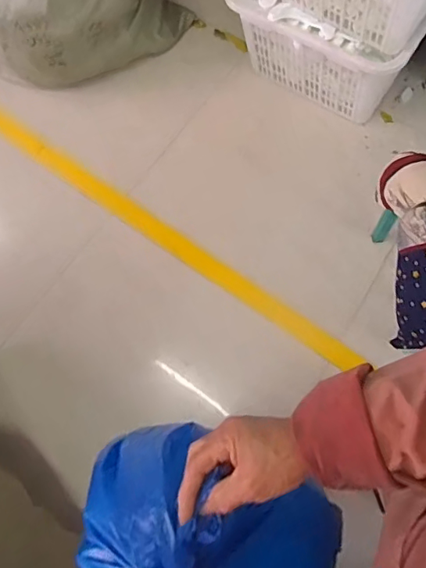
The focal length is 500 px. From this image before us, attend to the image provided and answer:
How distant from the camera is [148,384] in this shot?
5.045ft

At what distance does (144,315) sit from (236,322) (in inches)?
10.72

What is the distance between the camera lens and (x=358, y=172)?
4.835 feet

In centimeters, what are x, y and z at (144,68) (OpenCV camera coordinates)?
(-24.0, -76.5, 165.7)

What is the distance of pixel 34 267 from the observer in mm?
1622

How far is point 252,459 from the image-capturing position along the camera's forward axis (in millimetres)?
482

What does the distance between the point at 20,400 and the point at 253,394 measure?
1.963 feet

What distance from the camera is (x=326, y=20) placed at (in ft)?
3.764

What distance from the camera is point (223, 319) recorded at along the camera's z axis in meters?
1.501

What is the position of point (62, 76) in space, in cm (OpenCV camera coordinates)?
(-46.8, -65.7, 150.7)

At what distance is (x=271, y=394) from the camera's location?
4.770ft

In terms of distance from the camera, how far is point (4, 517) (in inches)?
42.38

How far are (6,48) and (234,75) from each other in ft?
2.357

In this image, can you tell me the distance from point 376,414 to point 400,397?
0.025m

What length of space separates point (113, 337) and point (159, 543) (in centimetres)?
100.4

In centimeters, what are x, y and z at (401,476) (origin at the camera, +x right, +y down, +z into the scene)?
(16.5, 15.4, 46.5)

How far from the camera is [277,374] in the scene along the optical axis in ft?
4.739
